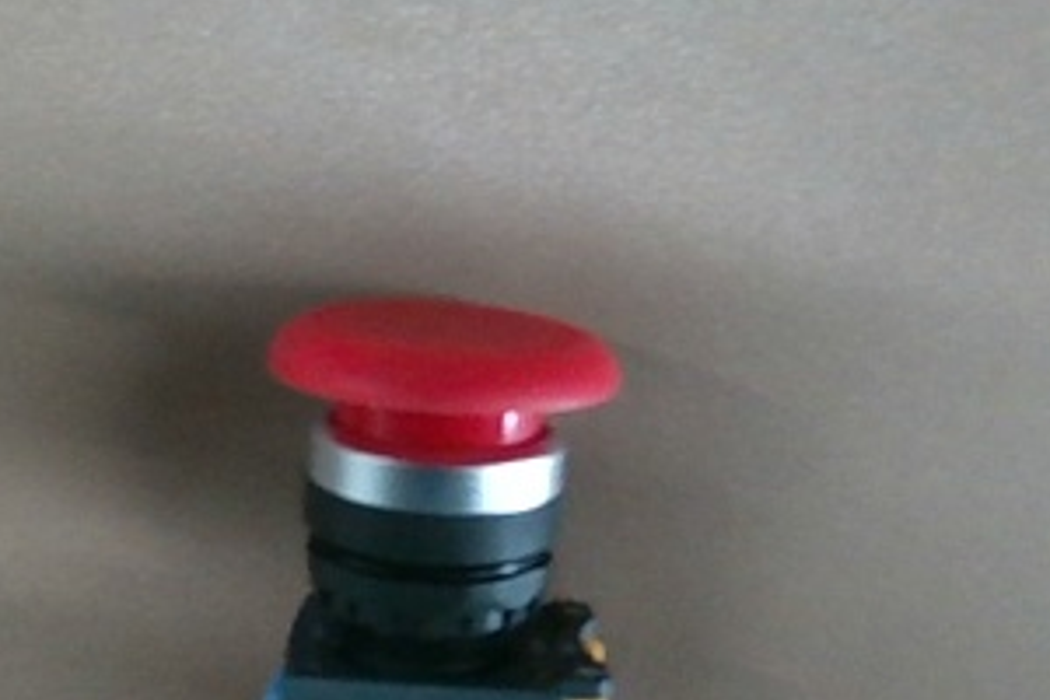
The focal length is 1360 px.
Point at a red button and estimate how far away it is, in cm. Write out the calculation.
Position in the image: (421, 376)
Endpoints: (281, 379), (617, 379)
Size in pixels = 617 - 281 = 336 px
Physical size: about 3.8 cm
Depth = focal length * physical size / size in pixels = 1360 * 3.8 / 336 = 15.4 cm
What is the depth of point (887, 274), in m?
0.166
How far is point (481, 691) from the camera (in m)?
0.151
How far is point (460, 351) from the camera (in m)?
0.146
